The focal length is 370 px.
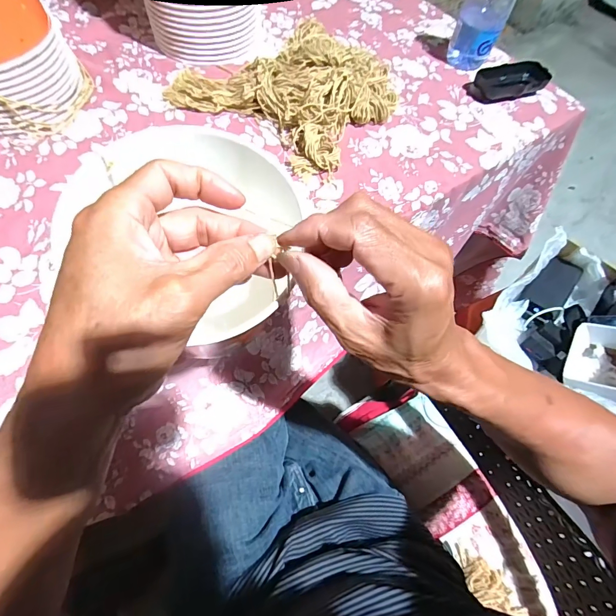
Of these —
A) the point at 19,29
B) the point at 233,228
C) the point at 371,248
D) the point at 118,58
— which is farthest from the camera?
the point at 118,58

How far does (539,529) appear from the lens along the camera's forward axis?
17.50 inches

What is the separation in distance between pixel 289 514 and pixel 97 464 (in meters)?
0.32

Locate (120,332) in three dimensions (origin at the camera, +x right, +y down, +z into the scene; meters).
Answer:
(-0.077, 0.010, 0.149)

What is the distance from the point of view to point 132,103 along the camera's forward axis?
49.6 cm

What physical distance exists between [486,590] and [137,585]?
0.46 m

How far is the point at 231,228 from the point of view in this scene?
21.0cm

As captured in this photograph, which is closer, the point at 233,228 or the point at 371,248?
the point at 371,248

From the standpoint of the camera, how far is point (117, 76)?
20.62 inches

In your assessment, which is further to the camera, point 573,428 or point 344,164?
point 344,164

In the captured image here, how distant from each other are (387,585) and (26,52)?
2.209 feet

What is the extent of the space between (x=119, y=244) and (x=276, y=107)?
0.40m

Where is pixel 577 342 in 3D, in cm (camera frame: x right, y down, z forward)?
(47.9, 6.1, 64.8)

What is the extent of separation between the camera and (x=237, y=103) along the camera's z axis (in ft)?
1.64

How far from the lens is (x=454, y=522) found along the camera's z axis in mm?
524

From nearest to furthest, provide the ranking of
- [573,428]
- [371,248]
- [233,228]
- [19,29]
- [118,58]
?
[371,248], [233,228], [573,428], [19,29], [118,58]

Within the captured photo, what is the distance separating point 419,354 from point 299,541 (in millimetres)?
300

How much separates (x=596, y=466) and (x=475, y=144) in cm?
41.8

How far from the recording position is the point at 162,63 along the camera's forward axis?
548mm

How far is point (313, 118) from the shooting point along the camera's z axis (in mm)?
464

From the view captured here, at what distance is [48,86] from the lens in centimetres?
44.9

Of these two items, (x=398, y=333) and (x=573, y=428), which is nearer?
(x=398, y=333)

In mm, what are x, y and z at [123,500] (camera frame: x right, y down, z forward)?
(-200, 208, 395)
